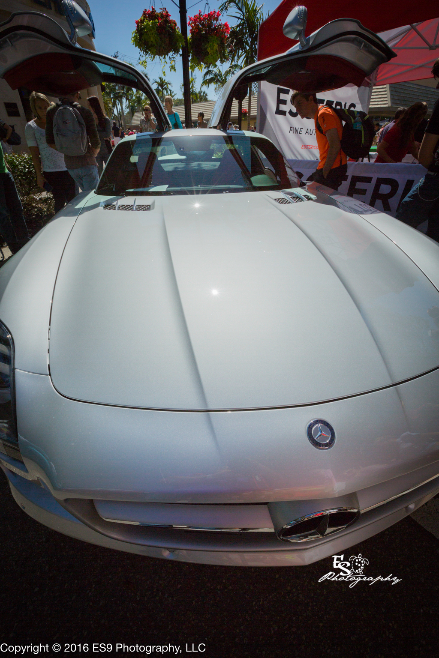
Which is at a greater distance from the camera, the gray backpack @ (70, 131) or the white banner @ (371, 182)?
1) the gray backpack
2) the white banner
2
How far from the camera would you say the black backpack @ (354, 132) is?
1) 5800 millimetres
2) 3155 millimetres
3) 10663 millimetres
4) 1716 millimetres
2
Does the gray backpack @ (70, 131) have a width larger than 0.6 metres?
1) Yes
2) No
2
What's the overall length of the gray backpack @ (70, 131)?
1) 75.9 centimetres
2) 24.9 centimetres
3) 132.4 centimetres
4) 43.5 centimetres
4
